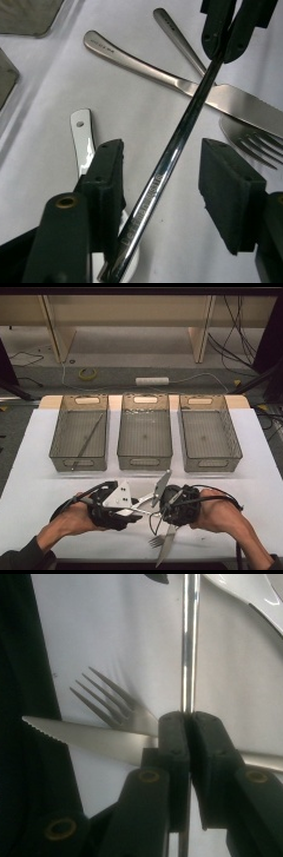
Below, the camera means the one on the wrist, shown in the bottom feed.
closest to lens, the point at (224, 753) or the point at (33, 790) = The point at (224, 753).
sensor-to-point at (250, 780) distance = 0.07m.
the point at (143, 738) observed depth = 0.17m.
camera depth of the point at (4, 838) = 0.21m.
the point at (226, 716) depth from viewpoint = 0.17m.
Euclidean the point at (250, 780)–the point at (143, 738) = 0.11m.
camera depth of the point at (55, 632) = 0.18m.
